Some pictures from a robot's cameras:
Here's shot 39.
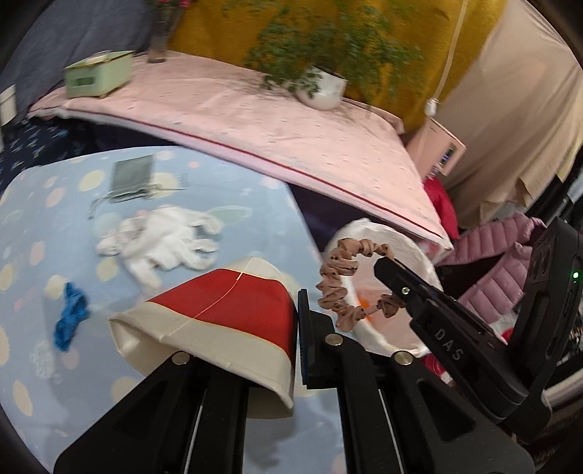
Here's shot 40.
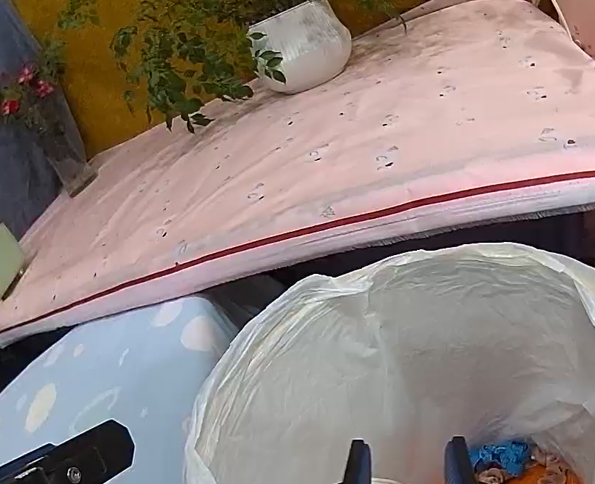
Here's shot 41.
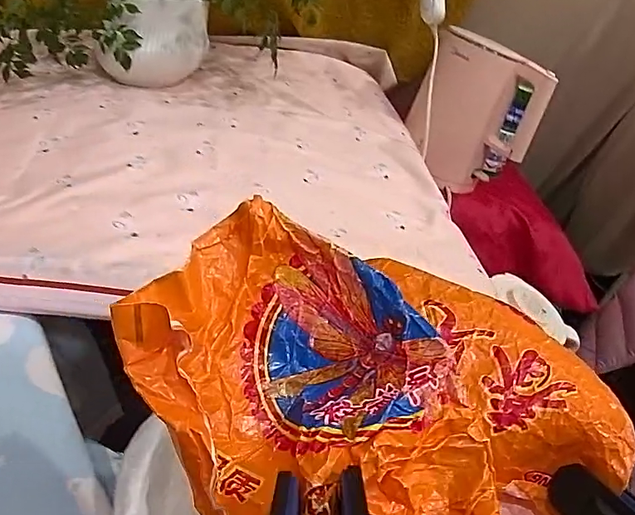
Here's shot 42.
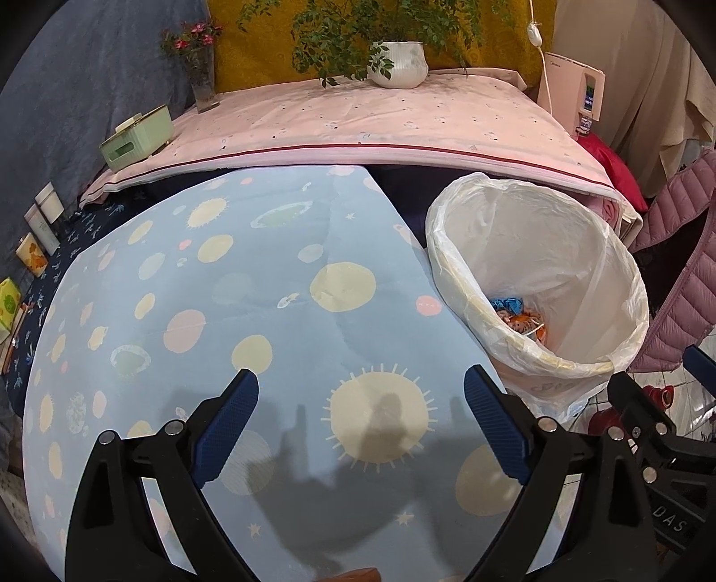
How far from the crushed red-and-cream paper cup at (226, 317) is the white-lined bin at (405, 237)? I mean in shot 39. 16.4 inches.
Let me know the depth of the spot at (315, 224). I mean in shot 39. 27.7 inches.
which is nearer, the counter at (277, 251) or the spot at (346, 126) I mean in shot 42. The counter at (277, 251).
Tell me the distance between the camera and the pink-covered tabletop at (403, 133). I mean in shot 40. 15.4 inches.
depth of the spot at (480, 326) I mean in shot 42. 6.9 inches.
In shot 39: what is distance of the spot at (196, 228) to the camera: 11.0 inches.
